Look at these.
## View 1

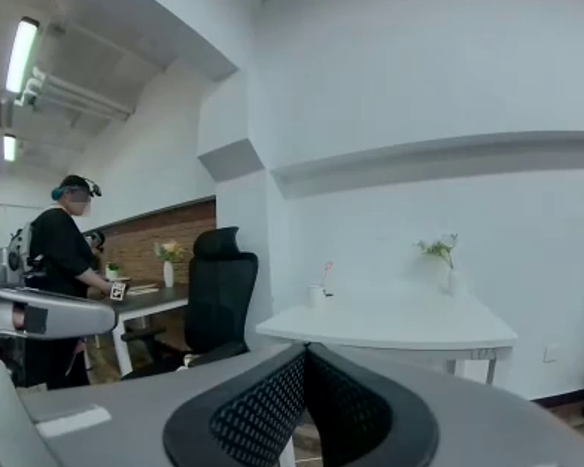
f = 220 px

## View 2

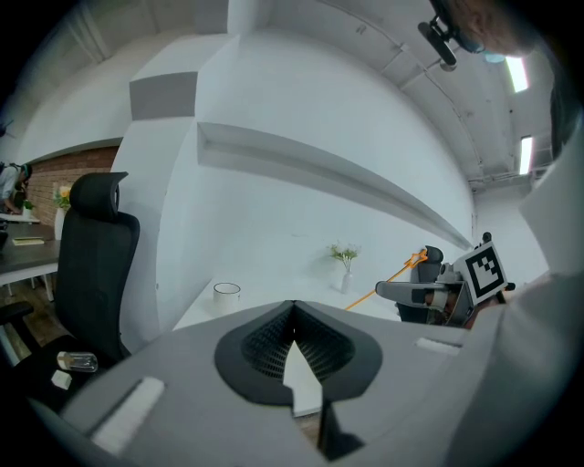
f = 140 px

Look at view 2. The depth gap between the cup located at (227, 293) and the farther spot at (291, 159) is 0.39 m.
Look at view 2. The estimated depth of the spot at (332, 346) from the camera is 0.06 m.
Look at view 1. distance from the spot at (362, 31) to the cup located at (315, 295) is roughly 1.47 m
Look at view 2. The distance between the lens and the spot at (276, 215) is 0.71 m.
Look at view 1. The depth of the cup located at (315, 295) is 0.92 m.
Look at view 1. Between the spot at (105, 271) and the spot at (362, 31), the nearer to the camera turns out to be the spot at (362, 31).
